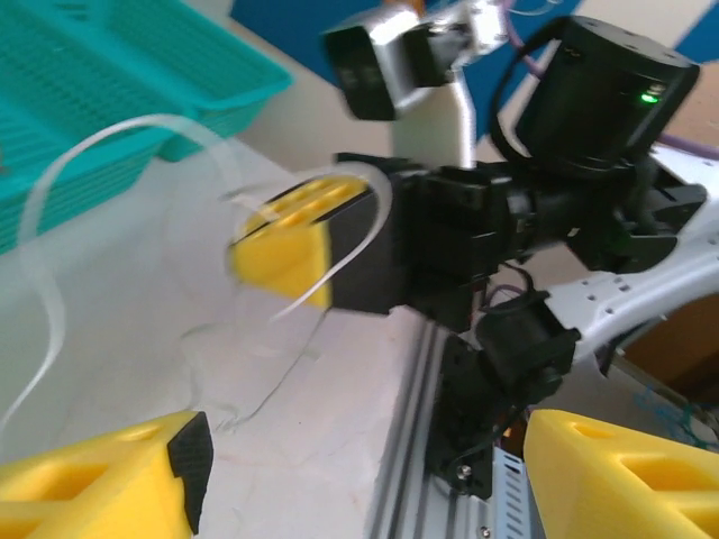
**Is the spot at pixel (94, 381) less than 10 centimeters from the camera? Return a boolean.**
False

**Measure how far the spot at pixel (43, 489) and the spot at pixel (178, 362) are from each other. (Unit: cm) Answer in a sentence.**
Measured point to point, the spot at pixel (43, 489) and the spot at pixel (178, 362) are 30.9 centimeters apart.

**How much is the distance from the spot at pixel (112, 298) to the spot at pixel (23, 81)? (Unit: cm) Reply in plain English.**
Straight-line distance, the spot at pixel (112, 298) to the spot at pixel (23, 81): 27.8 centimeters.

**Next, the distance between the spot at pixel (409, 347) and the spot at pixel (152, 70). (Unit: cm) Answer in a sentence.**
A string stretched from the spot at pixel (409, 347) to the spot at pixel (152, 70) would measure 57.2 centimeters.

